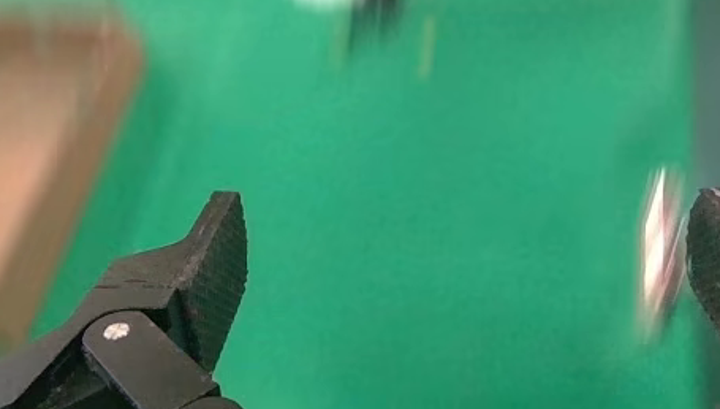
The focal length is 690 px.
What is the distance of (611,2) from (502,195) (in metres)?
0.16

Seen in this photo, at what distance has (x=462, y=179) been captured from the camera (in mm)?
411

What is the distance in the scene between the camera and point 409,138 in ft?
1.41

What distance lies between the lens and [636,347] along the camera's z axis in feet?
1.15

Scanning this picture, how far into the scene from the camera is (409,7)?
47.1 centimetres

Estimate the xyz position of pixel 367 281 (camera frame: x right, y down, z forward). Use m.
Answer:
(0.006, 0.044, 0.399)

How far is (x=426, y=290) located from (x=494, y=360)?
0.05 metres

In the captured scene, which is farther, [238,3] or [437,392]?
[238,3]

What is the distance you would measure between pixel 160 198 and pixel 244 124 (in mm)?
71

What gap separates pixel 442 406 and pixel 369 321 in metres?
0.06

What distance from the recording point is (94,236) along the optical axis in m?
0.45

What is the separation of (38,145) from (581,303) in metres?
0.37

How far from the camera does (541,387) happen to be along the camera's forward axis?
13.97 inches

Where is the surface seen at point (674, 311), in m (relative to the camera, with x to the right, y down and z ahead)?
(0.168, 0.057, 0.354)

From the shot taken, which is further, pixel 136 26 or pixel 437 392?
pixel 136 26

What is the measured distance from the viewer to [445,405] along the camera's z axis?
1.187 feet

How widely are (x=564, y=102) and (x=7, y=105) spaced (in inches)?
15.23

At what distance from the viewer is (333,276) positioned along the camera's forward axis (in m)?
0.41

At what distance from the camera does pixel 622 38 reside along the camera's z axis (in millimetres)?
427

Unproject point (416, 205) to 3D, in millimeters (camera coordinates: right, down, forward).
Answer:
(35, 0, 411)
